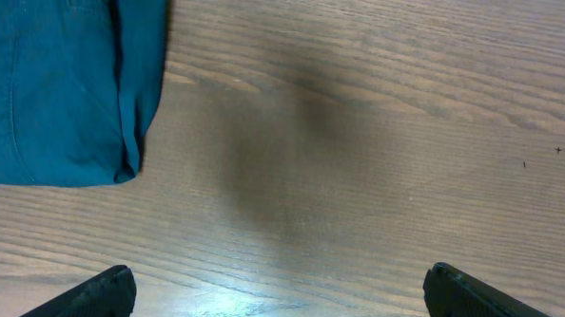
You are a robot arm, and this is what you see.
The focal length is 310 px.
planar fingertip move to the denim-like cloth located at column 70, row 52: 16.2 centimetres left, 5.1 centimetres up
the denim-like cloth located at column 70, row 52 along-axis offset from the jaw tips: 18.1 centimetres
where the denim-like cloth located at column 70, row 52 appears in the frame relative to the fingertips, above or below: above
